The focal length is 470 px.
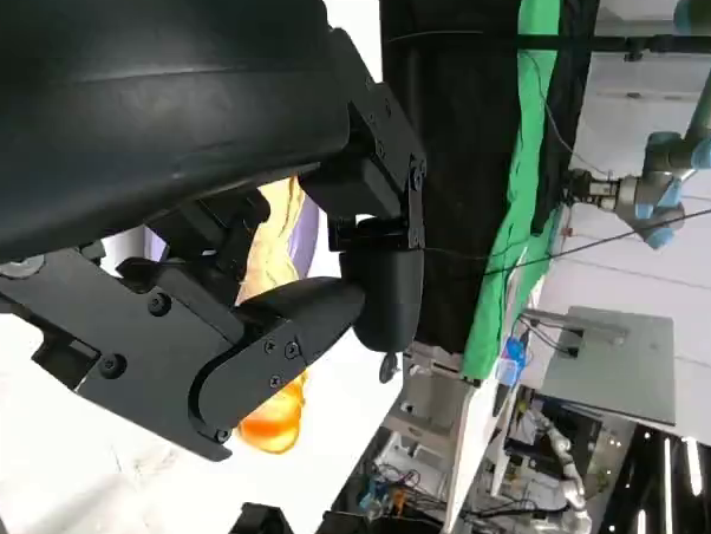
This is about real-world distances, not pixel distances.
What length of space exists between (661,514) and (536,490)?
120.9cm

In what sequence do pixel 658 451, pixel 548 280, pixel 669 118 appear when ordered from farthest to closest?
1. pixel 658 451
2. pixel 548 280
3. pixel 669 118

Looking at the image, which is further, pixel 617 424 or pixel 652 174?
pixel 617 424

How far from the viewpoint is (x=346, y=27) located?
494 mm

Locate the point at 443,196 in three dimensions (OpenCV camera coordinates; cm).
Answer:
(19.0, -15.3, 100.8)

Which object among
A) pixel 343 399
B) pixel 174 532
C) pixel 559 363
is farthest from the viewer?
pixel 559 363

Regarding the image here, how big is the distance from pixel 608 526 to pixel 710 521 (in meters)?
0.634

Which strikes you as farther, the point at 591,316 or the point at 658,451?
the point at 658,451

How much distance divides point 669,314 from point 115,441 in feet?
7.063

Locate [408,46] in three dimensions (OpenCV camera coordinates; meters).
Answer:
(0.106, -0.446, 0.934)

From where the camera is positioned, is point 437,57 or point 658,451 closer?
point 437,57

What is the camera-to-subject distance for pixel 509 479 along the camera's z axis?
113.00 inches

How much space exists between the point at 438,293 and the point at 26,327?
91.7 centimetres

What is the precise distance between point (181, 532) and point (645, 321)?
1546 mm

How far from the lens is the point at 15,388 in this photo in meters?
0.261

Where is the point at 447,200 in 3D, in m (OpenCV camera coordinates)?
(0.198, -0.145, 1.008)

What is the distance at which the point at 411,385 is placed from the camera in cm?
232.3

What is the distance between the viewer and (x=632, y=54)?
0.723 m

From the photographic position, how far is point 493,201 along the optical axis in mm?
959

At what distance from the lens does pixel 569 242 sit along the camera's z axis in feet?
6.295

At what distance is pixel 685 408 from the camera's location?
6.480ft

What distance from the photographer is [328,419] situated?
0.613 meters

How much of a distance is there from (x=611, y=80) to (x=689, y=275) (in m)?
0.828
